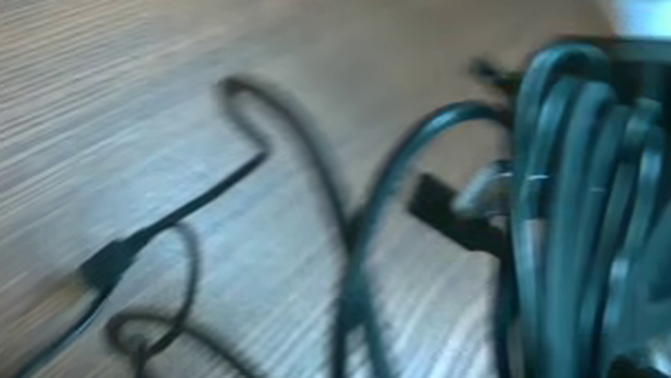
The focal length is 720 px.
distance camera the spot at [223, 130]
(1) 9.0 centimeters
(2) 36.6 centimeters
(3) 18.2 centimeters
Answer: 2
Quick one: depth of the spot at [503, 54]?
(1) 100.2 centimeters
(2) 63.0 centimeters
(3) 39.6 centimeters
(4) 24.9 centimeters
Answer: 2
What's the range from the camera to the spot at [114, 239]?
(1) 30.3 centimeters
(2) 16.8 centimeters
Answer: 1
Could you estimate how far the spot at [294, 45] is from the camera?
(1) 42.9 centimeters
(2) 90.9 centimeters
Answer: 1
i need the depth for the spot at [323, 230]
(1) 173.7 centimeters
(2) 39.8 centimeters
(3) 19.0 centimeters
(4) 83.1 centimeters
Answer: 2
Quick one: depth of the spot at [256, 174]?
(1) 204.3 centimeters
(2) 37.4 centimeters
(3) 65.9 centimeters
(4) 116.0 centimeters
Answer: 2
What depth would a depth sensor at the camera report for the spot at [329, 72]?
(1) 19.0 centimeters
(2) 44.6 centimeters
(3) 29.1 centimeters
Answer: 2
